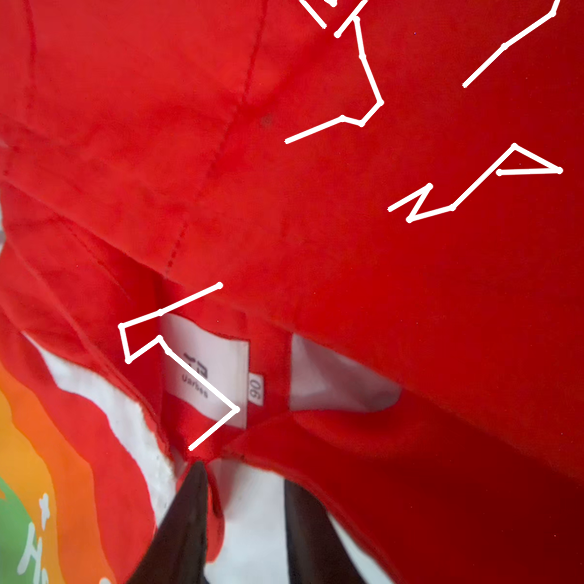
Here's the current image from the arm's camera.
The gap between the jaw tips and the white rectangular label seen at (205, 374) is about 0.036 meters.
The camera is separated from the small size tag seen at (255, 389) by 0.107 meters.
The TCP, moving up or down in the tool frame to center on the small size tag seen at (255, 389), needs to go 0.014 meters up.
